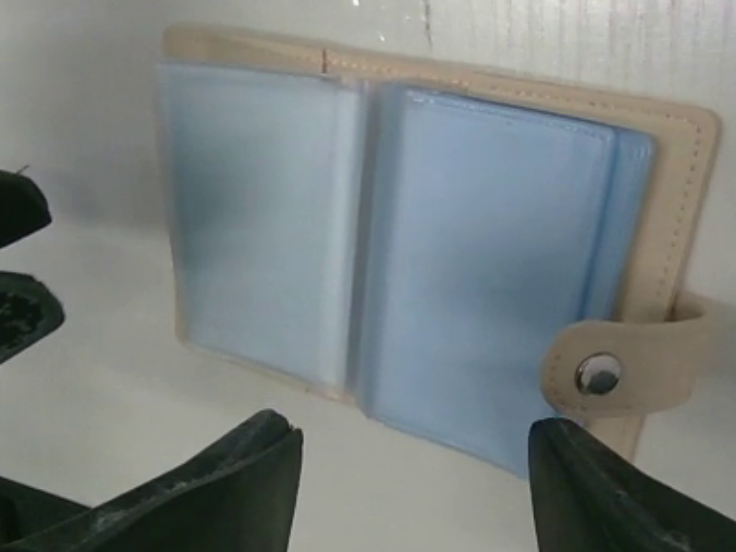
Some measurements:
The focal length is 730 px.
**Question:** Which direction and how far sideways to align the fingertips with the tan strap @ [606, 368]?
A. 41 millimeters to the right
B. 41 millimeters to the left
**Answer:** A

